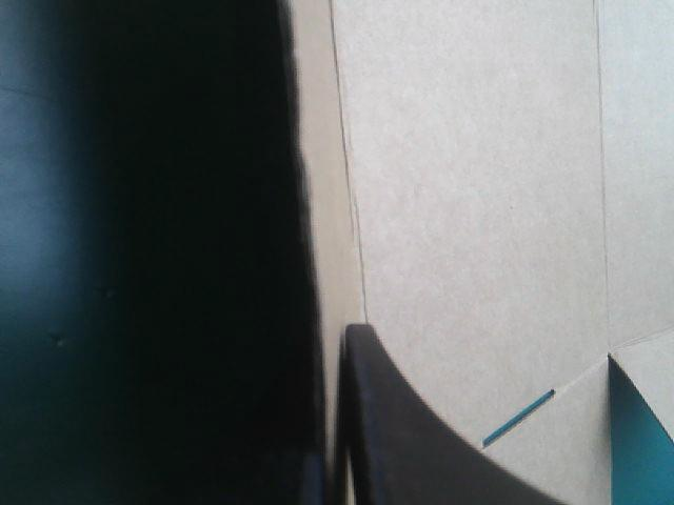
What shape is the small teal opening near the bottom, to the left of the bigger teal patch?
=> It is a thin, straight, slanted slit.
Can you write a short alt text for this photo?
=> A close-up of creased, pale brown cardboard beside a large dark area, with bits of teal showing through gaps.
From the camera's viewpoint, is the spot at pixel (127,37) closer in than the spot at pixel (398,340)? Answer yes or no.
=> Yes.
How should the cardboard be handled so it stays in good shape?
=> Gently, bending only along its creases.
